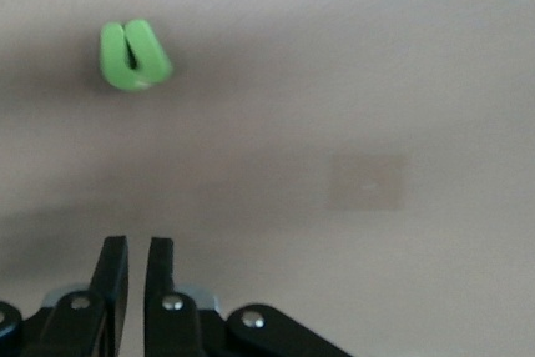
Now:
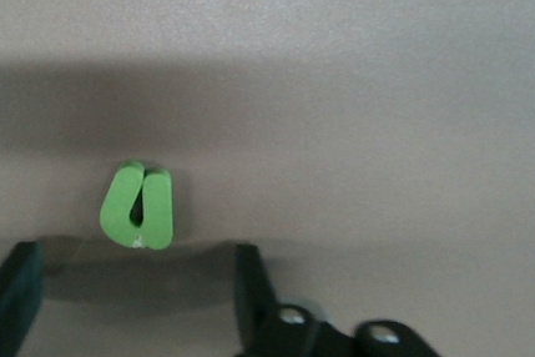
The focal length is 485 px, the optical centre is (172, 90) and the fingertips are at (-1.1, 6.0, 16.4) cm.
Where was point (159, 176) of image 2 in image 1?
[136, 24]
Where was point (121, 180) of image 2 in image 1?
[106, 36]
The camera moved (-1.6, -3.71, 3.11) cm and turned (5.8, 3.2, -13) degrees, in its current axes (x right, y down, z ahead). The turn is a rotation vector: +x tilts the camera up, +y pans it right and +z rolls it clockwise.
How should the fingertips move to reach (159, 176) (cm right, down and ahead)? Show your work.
In image 1: (136, 24)
Lens distortion: small
Without the rotation = (136, 24) rotated by (-5.8, -3.2, 13) degrees = (120, 63)
Shift in y = 63 - 176 = -113 px
Pixels from centre = 63 - 90 = -27 px
Depth = (focal length * move down - pixels from centre * move ahead) / shift = (485 * (-3.71) - (-27) * 3.11) / (-113) = (-1799.35 - (-83.97)) / (-113) = -1715.38 / (-113) = 15.2 cm
Right of the camera = (x - centre x) * depth / focal length = (159 - 172) * 15.2 / 485 = -0.4 cm
Down from the camera = (y - centre y) * depth / focal length = (176 - 90) * 15.2 / 485 = 2.7 cm
From the fingertips = (right, down, depth) - fingertips = (-0.4, 2.7, 15.2) - (-1.1, 6.0, 16.4) = (0.7, -3.3, -1.2) cm
Between the fingers? no
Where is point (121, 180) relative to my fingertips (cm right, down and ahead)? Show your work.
In image 1: (106, 36)
Lens distortion: small
Without the rotation = (106, 36) rotated by (-5.8, -3.2, 13) degrees = (87, 68)
Shift in y = 68 - 180 = -112 px
Pixels from centre = 68 - 90 = -22 px
Depth = (focal length * move down - pixels from centre * move ahead) / shift = (485 * (-3.71) - (-22) * 3.11) / (-112) = (-1799.35 - (-68.42)) / (-112) = -1730.93 / (-112) = 15.5 cm
Right of the camera = (x - centre x) * depth / focal length = (121 - 172) * 15.5 / 485 = -1.6 cm
Down from the camera = (y - centre y) * depth / focal length = (180 - 90) * 15.5 / 485 = 2.9 cm
From the fingertips = (right, down, depth) - fingertips = (-1.6, 2.9, 15.5) - (-1.1, 6.0, 16.4) = (-0.5, -3.1, -0.9) cm
Between the fingers? no
